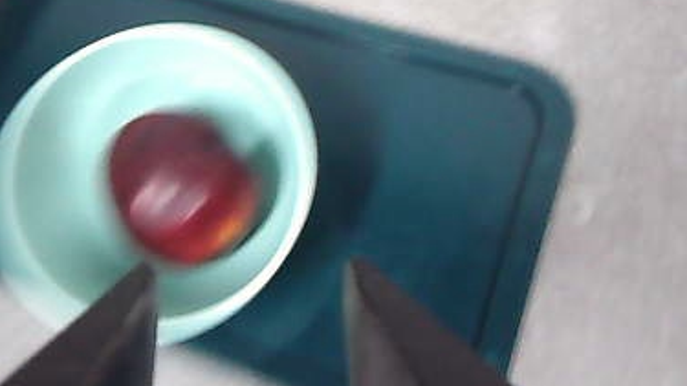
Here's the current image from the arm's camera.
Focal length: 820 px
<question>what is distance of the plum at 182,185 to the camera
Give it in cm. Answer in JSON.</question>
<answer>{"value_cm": 29.8}</answer>
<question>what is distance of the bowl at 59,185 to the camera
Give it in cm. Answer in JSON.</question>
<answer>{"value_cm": 33.3}</answer>
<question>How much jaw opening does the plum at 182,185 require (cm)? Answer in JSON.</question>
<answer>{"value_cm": 6.0}</answer>
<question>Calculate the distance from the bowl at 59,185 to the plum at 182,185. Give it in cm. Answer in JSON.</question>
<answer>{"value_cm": 6.3}</answer>
